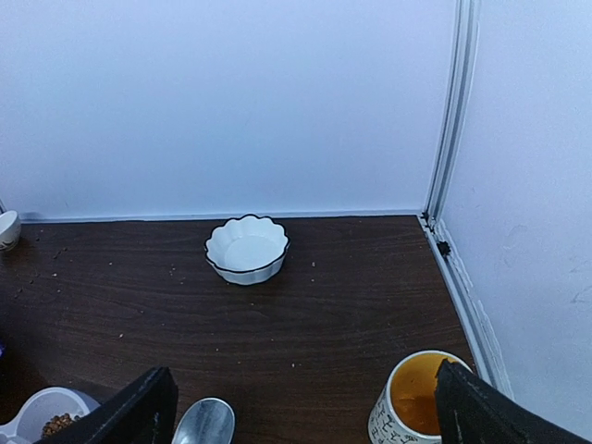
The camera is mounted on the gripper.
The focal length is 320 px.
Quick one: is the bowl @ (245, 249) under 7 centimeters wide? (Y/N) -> N.
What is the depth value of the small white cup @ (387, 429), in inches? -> 9.3
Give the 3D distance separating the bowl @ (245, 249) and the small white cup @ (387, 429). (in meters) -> 0.365
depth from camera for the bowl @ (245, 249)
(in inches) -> 20.6
